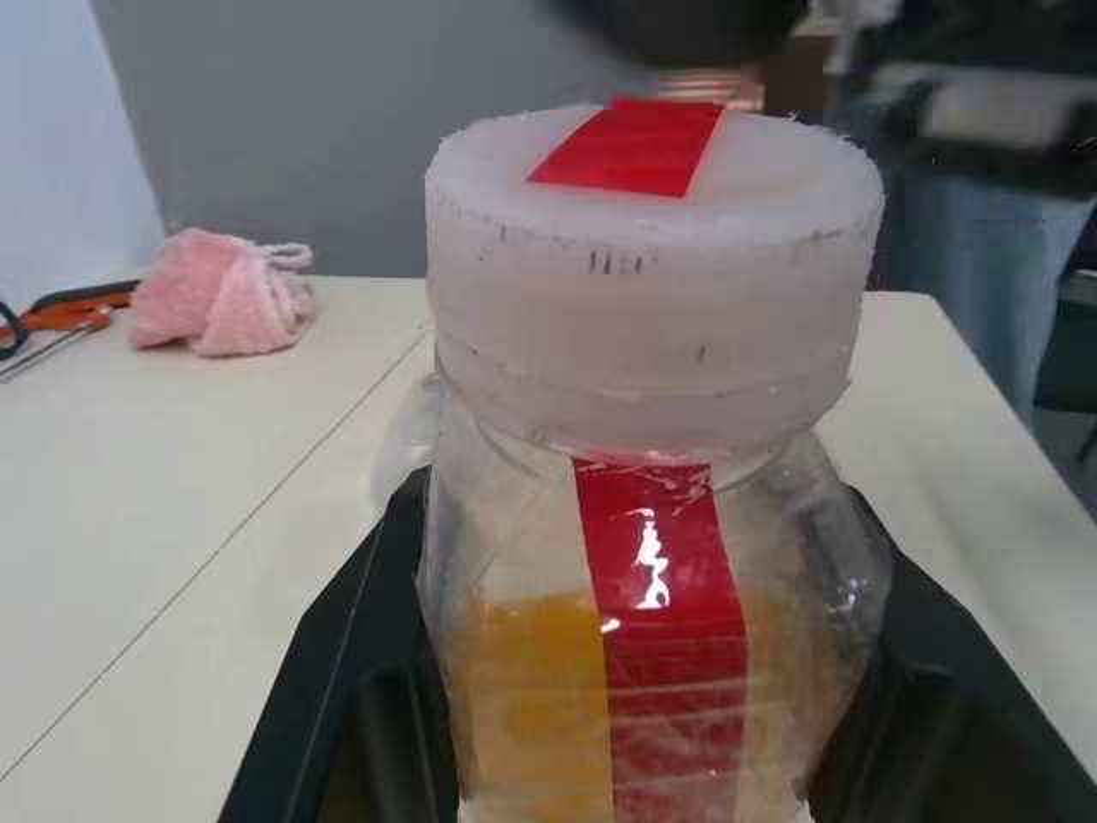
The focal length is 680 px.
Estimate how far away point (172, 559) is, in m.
0.314
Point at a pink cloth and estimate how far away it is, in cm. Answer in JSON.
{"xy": [218, 292], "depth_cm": 49.9}
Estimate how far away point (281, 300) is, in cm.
52.4
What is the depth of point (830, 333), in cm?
5.9
